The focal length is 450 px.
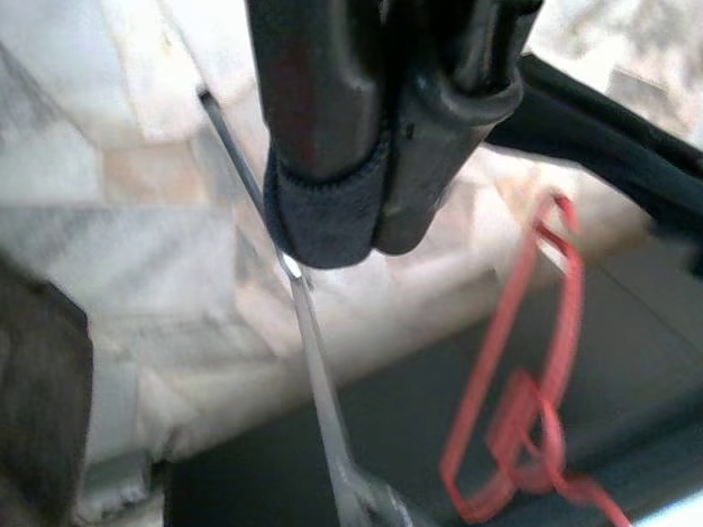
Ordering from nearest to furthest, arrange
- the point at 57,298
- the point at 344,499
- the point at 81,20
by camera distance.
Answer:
1. the point at 344,499
2. the point at 81,20
3. the point at 57,298

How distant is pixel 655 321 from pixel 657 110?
537 millimetres

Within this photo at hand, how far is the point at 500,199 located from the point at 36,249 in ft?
3.228

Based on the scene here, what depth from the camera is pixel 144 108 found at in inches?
30.06

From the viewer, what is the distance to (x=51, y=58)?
69.5 centimetres

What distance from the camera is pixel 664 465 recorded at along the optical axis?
0.786m

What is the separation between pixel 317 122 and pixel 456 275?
3.697 feet

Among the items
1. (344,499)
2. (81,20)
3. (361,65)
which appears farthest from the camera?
(81,20)

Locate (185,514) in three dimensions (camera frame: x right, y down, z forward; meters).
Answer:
(-0.323, 0.489, 0.864)

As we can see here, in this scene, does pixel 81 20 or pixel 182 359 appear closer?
pixel 81 20

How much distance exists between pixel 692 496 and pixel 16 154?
50.61 inches

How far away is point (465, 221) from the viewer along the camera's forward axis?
1079 millimetres

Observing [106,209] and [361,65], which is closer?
[361,65]

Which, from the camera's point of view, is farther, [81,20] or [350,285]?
[350,285]

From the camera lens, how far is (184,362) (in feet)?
3.594

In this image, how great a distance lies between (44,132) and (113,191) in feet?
0.448

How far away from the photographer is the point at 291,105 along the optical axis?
85mm

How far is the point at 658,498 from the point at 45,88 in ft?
3.999

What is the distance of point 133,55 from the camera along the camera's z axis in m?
0.718

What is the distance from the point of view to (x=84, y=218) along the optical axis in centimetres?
84.3

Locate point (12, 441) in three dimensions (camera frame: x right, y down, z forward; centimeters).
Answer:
(-44.9, 23.6, 59.2)

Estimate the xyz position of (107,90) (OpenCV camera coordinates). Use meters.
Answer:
(-0.397, -0.282, 0.735)

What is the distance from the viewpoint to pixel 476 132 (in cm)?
7.5
